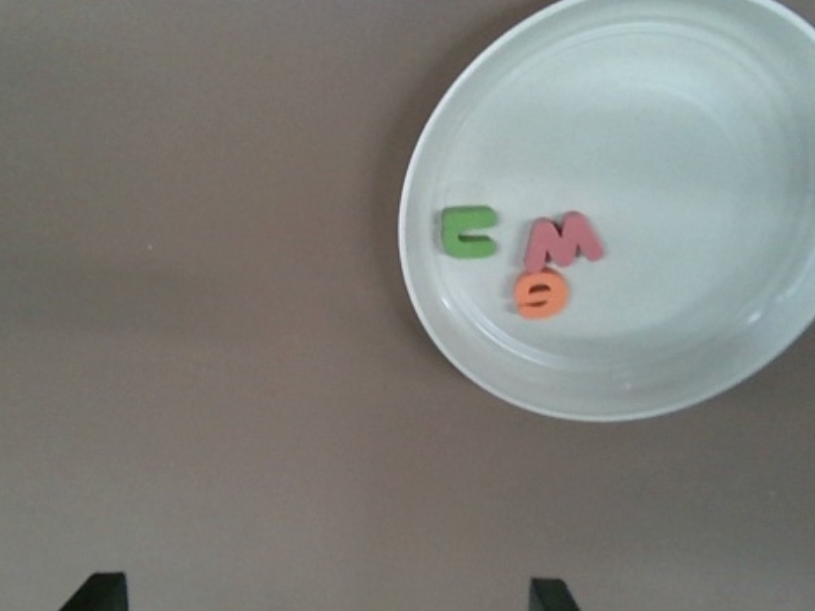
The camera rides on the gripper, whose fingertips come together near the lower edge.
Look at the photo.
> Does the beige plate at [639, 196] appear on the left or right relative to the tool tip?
Right
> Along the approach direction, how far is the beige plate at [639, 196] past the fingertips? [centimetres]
16 centimetres
